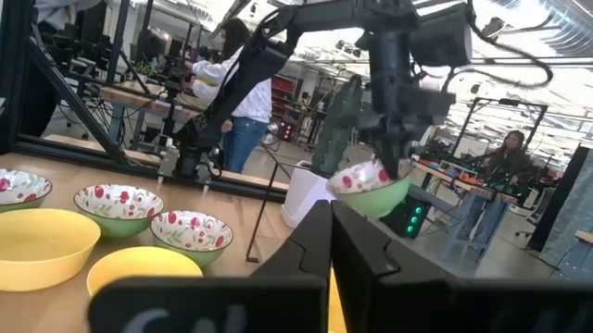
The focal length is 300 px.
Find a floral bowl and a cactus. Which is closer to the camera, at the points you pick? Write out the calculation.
Floral bowl: at (25, 189), depth: about 43.4 cm
Cactus: at (334, 135), depth: about 63.5 cm
Depths: 43.4 < 63.5
Closer: floral bowl
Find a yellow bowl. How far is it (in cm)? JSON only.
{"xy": [48, 236], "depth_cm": 39.5}
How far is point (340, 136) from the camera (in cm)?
63.7
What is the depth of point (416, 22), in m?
0.402
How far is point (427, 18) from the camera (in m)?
0.395
